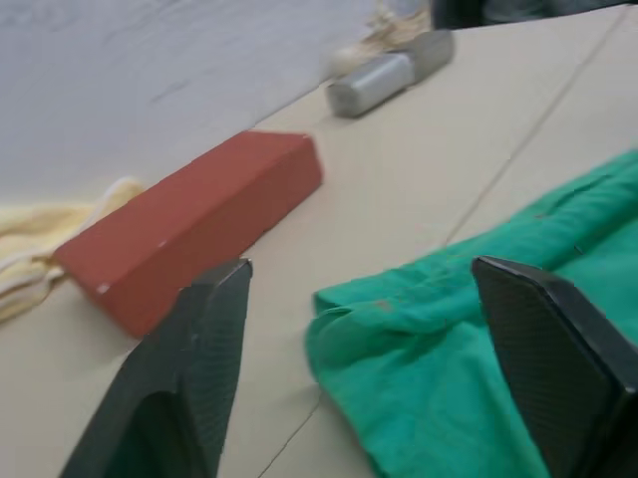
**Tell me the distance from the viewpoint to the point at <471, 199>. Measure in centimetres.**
The camera is 32.5 centimetres from the point at <471, 199>.

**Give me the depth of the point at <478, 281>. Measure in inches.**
Roughly 4.0 inches.

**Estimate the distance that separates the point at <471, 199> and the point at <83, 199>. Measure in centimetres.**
Best guess: 43.3 centimetres.

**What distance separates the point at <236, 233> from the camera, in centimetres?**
Maybe 34.4 centimetres.

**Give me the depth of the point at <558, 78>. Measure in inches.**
About 19.0 inches from the camera.

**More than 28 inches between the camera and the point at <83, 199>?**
no

